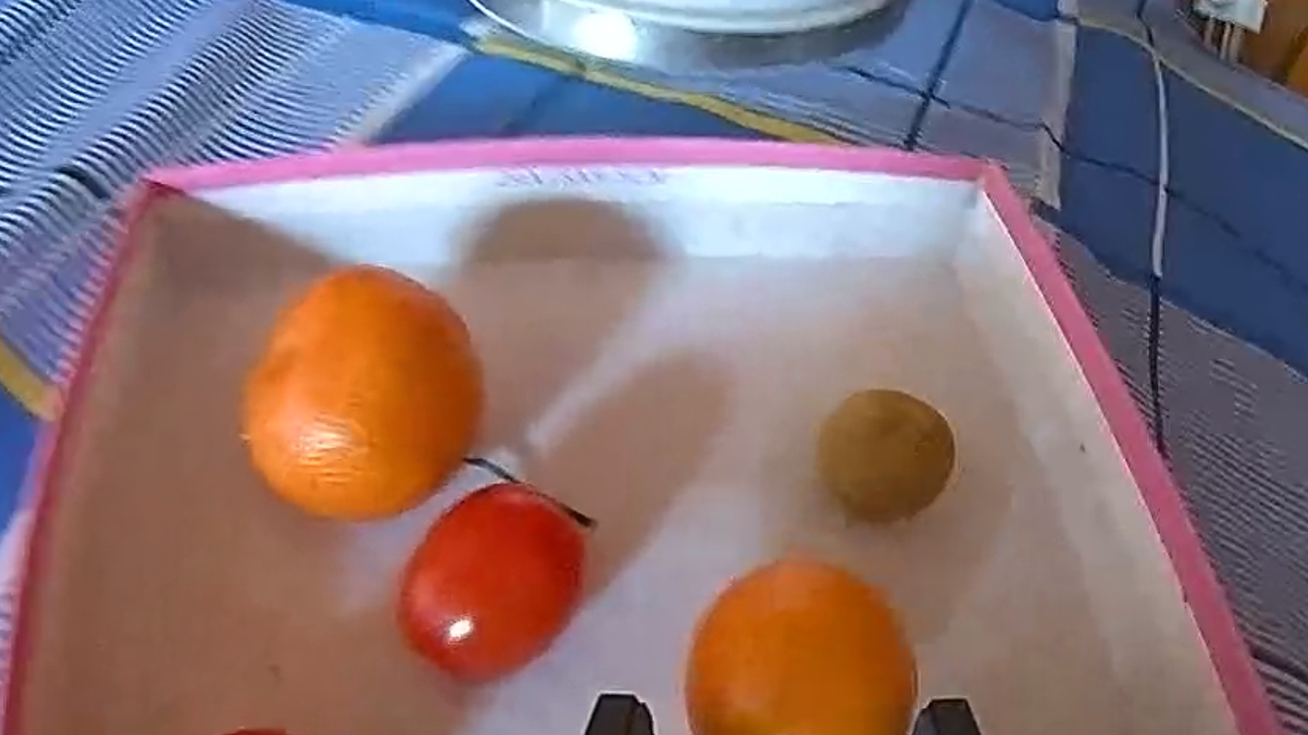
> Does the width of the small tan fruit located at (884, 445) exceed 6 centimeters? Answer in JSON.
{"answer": false}
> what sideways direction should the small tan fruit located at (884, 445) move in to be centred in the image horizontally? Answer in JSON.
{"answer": "left"}
